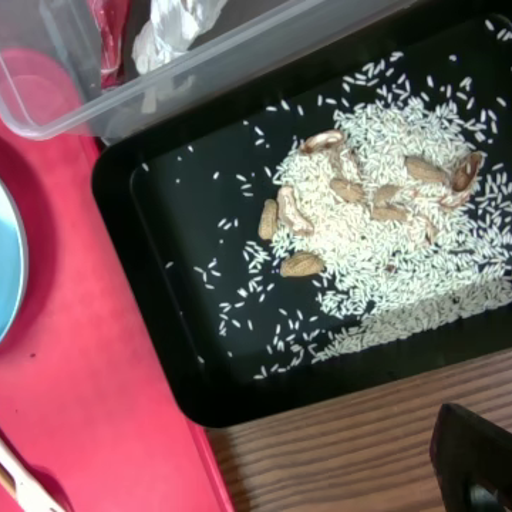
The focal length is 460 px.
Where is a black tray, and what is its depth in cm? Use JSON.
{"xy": [162, 214], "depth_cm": 31.4}
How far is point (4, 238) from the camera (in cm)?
33.2
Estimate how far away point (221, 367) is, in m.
0.320
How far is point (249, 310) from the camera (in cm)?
31.0
